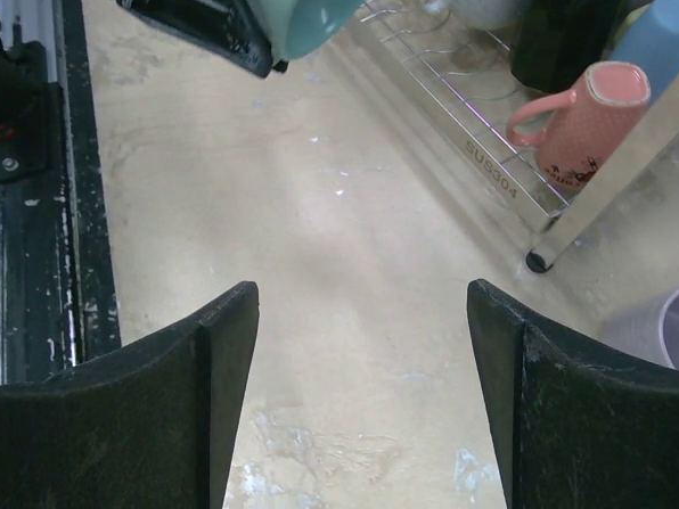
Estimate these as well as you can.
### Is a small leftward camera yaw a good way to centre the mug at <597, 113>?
no

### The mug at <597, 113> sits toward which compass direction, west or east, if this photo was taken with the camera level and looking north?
east

